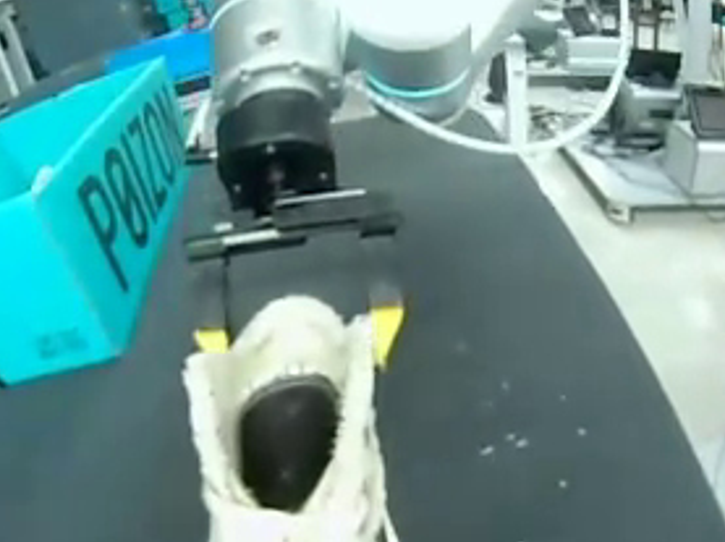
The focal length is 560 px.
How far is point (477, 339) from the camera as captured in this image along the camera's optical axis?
0.37 m

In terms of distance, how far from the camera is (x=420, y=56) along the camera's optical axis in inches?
16.11

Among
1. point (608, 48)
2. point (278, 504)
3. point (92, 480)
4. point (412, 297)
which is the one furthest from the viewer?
point (608, 48)

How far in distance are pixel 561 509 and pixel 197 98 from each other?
1.34 metres

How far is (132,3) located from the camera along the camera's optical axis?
157.6 centimetres

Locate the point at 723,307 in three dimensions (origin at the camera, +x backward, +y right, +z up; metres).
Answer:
(-1.373, 1.052, -0.051)

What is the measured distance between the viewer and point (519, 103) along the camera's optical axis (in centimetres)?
135.1

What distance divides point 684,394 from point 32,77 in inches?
156.88

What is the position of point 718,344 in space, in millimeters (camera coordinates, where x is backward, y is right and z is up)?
(-1265, 960, -146)

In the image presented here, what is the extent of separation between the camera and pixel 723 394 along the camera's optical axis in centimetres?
113.3

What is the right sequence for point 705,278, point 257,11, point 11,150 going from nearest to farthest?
point 257,11
point 11,150
point 705,278

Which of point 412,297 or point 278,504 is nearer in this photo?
point 278,504

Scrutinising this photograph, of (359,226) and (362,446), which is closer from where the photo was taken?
(362,446)

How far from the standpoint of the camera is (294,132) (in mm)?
304

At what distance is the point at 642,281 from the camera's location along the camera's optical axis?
150.8cm

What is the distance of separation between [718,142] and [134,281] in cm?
187.5

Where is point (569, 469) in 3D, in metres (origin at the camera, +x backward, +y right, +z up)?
(-0.276, 0.116, -0.105)

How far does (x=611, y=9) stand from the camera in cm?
329.7

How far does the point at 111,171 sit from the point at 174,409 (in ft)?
0.74

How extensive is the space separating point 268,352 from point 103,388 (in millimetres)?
191

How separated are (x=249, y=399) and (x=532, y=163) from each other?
2.11 metres

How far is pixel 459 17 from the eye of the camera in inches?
15.81

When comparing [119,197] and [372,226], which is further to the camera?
[119,197]
